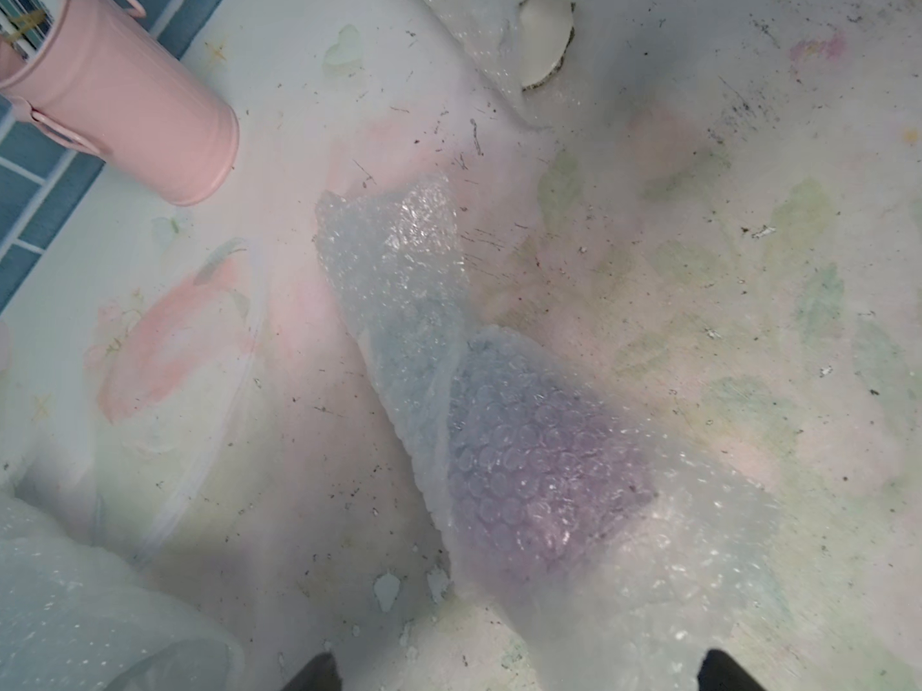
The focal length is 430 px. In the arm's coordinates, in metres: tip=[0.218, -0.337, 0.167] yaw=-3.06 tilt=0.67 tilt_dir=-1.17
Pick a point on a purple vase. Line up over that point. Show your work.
Purple vase: at (542, 453)
Going straight down, the gripper lands at: (562, 588)
Gap right in the picture ≈ -0.007 m
Gap up in the picture ≈ 0.047 m
Picture right, in the arm's axes = (cos(yaw), sin(yaw)) = (cos(-3.06), sin(-3.06)) = (-0.997, -0.082)
Picture up, in the arm's axes = (-sin(yaw), cos(yaw)) = (0.082, -0.997)
Move = gap right * picture right + gap up * picture up = -0.007 * (-0.997, -0.082) + 0.047 * (0.082, -0.997) = (0.011, -0.046) m
Target = tip + move = (0.218, -0.337) + (0.011, -0.046) = (0.229, -0.383) m
Length of the move = sqrt(0.011^2 + (-0.046)^2) = 0.047 m
Lined up before the move (within 0.02 m)? 0.047 >= 0.02, so no
